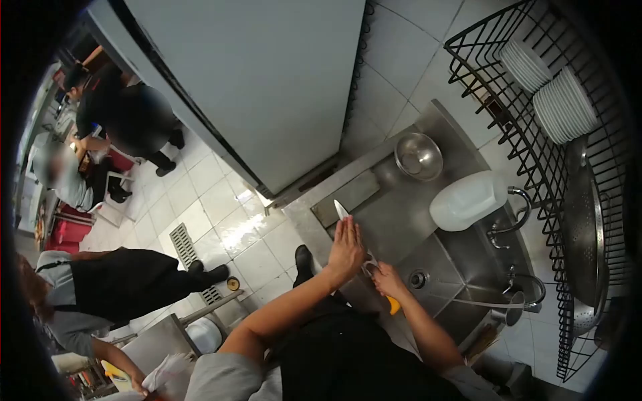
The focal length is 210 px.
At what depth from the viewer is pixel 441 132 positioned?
574mm

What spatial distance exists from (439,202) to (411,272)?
462mm

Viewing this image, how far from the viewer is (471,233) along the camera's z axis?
2.183ft

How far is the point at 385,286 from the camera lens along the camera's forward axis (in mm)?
498

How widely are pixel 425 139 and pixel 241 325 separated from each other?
0.708m

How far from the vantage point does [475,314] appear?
2.593ft

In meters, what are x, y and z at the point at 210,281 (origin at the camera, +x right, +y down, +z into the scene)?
(-0.838, 0.512, 1.269)

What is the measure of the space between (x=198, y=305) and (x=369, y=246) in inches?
55.31

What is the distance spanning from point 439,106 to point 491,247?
1.820 ft

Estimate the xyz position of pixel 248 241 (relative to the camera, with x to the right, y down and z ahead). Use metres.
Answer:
(-0.546, 0.216, 1.374)

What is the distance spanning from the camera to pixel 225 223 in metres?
1.421

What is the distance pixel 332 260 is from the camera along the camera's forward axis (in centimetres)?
46.9

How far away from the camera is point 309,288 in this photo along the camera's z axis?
1.358ft

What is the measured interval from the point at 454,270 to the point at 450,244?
0.130m

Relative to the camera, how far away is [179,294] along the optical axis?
1087mm

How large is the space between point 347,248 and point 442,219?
0.318 metres

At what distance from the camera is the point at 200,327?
667mm

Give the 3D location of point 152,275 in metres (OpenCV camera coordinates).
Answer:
(-1.036, 0.386, 0.858)
